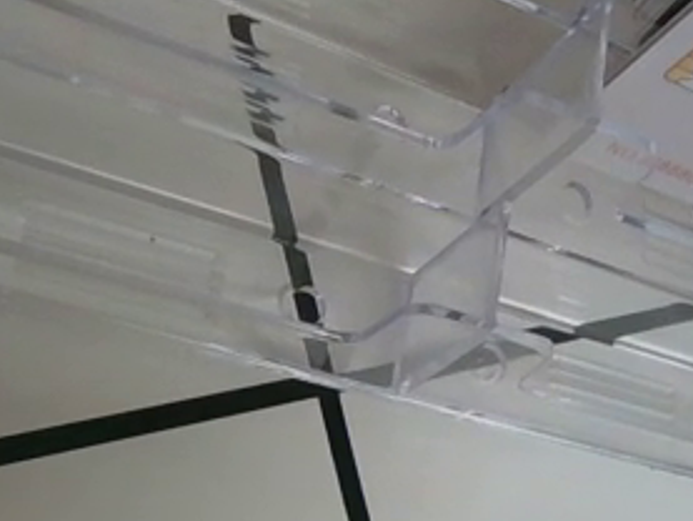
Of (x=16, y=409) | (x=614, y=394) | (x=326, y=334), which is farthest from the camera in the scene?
(x=614, y=394)

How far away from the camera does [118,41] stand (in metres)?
0.17

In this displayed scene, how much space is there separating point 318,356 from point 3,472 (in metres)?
0.05

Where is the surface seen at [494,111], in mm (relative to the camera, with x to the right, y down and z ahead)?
(30, -30, 201)

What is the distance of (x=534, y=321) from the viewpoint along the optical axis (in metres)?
0.19

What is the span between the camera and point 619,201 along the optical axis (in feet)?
0.69

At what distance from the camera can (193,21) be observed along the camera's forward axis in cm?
17.5

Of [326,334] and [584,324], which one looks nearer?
[326,334]

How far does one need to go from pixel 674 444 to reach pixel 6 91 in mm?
141

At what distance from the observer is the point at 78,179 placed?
0.518 feet

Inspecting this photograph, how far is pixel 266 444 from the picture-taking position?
0.16 meters

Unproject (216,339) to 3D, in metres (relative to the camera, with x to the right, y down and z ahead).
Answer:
(-0.021, 0.013, 0.160)

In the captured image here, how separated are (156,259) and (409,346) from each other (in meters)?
0.05

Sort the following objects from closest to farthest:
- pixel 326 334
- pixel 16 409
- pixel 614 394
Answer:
1. pixel 16 409
2. pixel 326 334
3. pixel 614 394

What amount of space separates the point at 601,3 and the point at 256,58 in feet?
0.20

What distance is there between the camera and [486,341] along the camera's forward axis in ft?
0.60

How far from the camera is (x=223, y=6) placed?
0.18 m

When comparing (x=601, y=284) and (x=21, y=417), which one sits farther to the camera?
(x=601, y=284)

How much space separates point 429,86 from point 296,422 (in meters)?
0.07

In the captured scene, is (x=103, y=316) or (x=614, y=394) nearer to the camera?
(x=103, y=316)

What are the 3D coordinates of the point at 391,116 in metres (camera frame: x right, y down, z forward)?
(0.009, -0.027, 0.188)

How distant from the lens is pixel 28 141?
156 mm
